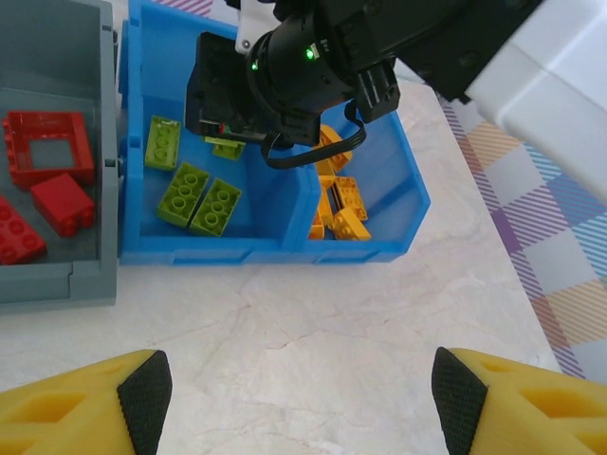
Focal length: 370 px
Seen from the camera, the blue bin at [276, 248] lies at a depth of 35.8 cm.
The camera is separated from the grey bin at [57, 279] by 26.3 cm.
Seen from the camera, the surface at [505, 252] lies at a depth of 62.8 cm.
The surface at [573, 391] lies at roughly 6.7 cm from the camera.
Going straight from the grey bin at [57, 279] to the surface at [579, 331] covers 73.0 cm.
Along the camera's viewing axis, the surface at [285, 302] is 40.1 cm out.
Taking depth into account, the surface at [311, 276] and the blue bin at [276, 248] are 8.9 cm apart.
